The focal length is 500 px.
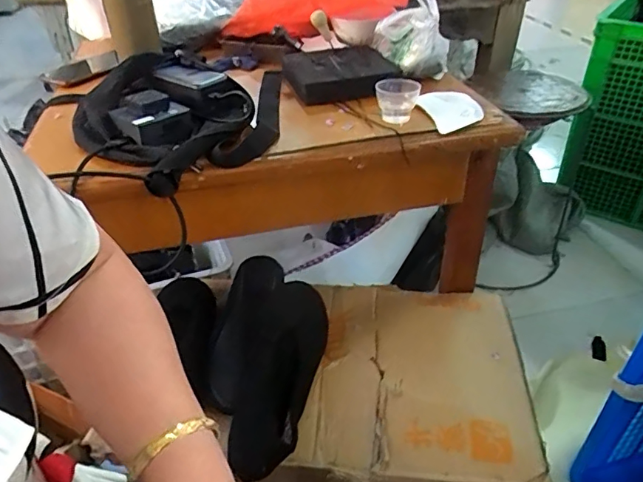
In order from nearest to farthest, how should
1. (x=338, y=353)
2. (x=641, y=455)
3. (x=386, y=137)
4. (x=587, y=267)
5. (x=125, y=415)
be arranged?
(x=125, y=415) < (x=386, y=137) < (x=338, y=353) < (x=641, y=455) < (x=587, y=267)

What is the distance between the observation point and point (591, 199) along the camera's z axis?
1381 millimetres

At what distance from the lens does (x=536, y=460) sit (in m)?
0.57

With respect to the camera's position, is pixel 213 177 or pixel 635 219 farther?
pixel 635 219

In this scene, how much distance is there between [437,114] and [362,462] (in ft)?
1.42

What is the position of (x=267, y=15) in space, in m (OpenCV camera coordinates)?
(-0.095, -0.396, 0.874)

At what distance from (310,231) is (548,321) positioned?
1.959ft

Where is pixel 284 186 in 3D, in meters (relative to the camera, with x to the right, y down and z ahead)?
(-0.044, -0.066, 0.602)

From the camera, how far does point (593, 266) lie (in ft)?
4.20

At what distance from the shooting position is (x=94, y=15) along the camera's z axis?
0.99m

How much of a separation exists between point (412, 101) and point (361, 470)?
453 millimetres

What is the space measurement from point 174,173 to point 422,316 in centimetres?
40.7

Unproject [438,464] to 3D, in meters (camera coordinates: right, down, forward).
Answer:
(0.136, 0.259, 0.577)

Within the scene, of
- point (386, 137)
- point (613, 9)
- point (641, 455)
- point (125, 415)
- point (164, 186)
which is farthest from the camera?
point (613, 9)

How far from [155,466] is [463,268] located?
62.8cm

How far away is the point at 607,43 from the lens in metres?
1.26

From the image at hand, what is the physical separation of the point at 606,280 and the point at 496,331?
2.269 feet

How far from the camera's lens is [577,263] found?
4.191 feet

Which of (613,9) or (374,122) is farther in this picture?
(613,9)

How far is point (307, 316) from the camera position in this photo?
0.69m

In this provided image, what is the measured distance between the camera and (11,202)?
0.27 m

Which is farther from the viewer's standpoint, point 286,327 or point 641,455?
point 641,455

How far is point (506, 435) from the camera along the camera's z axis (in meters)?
0.58
